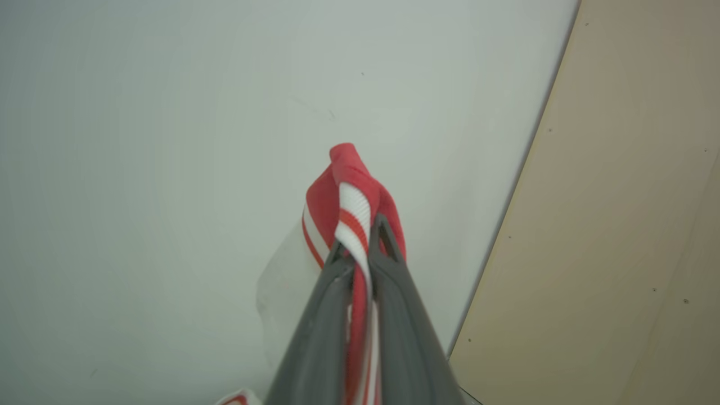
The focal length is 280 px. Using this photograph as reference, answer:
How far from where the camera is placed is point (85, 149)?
11.89 inches

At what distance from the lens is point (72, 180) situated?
0.303 metres

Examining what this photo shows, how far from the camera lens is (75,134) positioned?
29.4 centimetres
